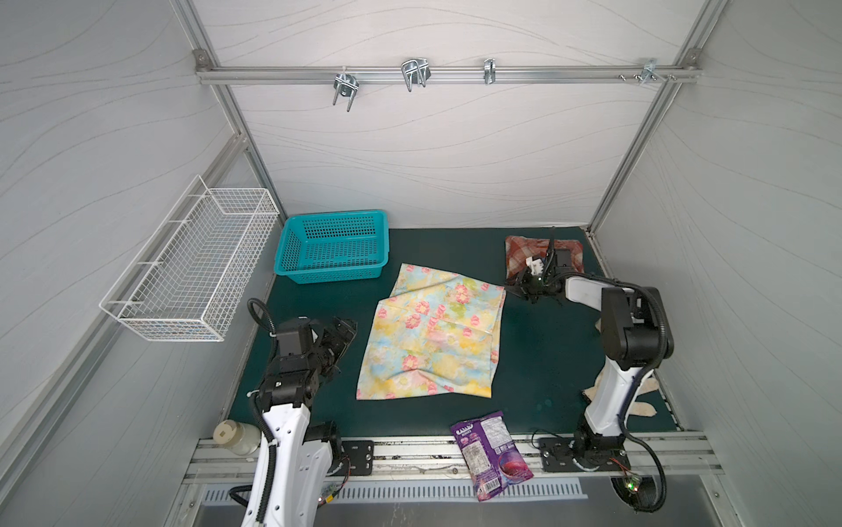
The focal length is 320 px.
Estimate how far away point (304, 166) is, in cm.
105.4
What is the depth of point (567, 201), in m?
1.19
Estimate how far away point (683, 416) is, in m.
0.86
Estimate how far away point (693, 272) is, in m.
0.81
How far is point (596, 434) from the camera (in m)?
0.65
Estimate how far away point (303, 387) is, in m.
0.54
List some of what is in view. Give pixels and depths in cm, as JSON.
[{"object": "teal plastic basket", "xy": [350, 246], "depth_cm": 118.8}, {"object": "purple snack bag", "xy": [494, 460], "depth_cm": 72.5}, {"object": "white wire basket", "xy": [192, 277], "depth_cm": 70.1}]
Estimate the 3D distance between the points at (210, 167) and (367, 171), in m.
0.43
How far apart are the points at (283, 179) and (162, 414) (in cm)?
72.9
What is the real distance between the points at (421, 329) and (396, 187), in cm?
49.4
